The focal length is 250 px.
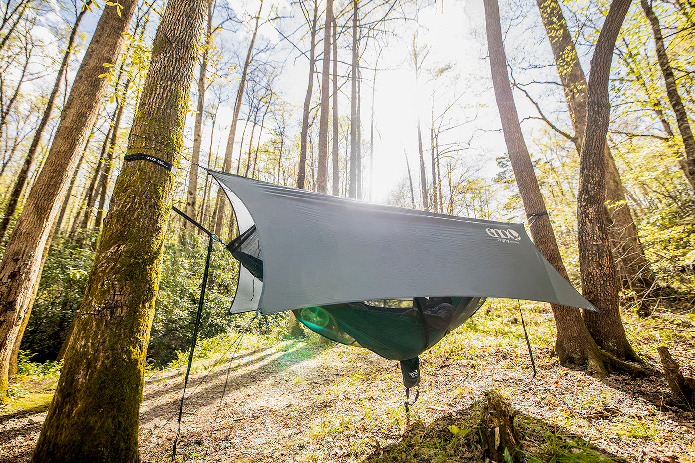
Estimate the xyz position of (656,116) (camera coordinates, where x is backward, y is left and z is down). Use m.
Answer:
(-3.18, -3.91, -1.46)

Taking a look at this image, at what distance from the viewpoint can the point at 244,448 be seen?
5.23 feet

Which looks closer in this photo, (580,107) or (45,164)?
(45,164)

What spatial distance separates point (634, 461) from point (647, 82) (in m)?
4.51

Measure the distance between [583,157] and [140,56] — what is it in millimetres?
3897

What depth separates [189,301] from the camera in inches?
181

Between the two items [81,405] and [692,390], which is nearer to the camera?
[81,405]

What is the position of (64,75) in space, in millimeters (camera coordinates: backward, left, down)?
(-4047, 4564, -2516)

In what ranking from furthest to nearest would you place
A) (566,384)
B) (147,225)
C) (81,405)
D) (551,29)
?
(551,29) > (566,384) > (147,225) > (81,405)

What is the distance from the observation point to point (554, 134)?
8.19 meters

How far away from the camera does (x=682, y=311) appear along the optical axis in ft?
8.99

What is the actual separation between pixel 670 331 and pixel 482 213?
9.61 meters

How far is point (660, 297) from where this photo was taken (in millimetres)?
2637

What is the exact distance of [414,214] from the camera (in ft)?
5.47

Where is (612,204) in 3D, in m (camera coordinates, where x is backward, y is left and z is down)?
(-3.50, -3.70, -0.37)

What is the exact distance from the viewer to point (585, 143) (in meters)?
2.30

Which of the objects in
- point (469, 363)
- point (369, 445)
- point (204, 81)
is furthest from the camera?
point (204, 81)

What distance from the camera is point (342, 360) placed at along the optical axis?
136 inches

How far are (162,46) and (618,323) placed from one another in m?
3.89

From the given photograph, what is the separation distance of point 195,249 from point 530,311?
7.20m

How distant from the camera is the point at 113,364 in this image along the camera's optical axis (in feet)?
3.38

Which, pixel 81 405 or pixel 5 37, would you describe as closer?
pixel 81 405

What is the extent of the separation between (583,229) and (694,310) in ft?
5.70
